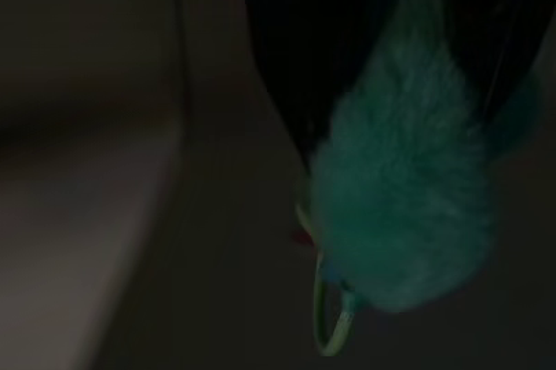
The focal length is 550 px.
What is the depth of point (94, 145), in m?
0.780
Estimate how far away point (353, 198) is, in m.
0.080
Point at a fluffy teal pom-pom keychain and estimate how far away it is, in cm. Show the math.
Location: (408, 211)
Endpoints: (311, 160), (483, 135)
Span in pixels = √((483 - 311)² + (160 - 135)²) = 174 px
True span ≈ 2.5 cm
Distance = focal length · true span / span in pixels = 550 · 2.5 / 174 = 7.9 cm
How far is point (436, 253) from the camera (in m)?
0.078
